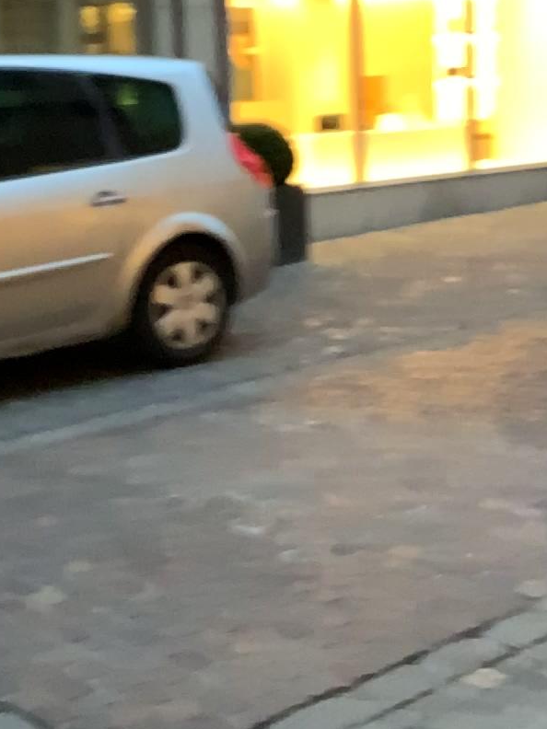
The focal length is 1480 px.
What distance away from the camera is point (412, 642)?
3715mm

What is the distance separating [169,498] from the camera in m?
4.89

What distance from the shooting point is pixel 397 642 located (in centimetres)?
372

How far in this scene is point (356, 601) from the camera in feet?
13.1

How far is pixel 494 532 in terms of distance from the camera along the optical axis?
4.51 meters
